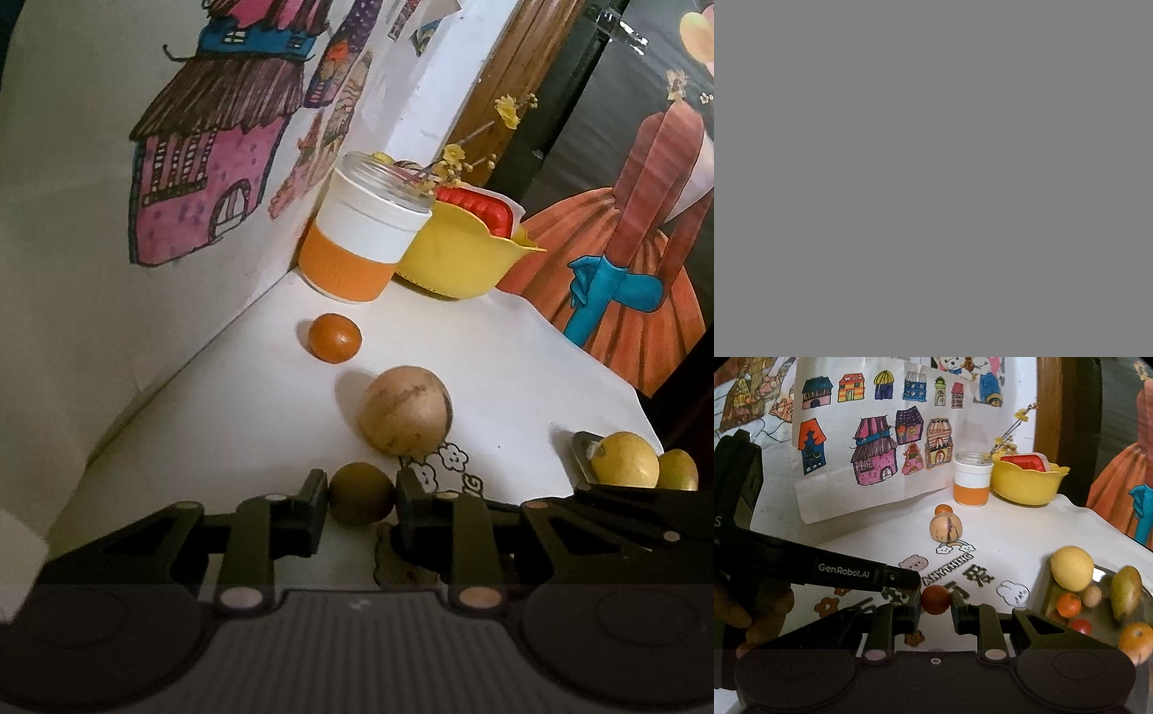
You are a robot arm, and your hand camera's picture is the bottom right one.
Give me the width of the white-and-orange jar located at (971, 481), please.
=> 7.5 centimeters
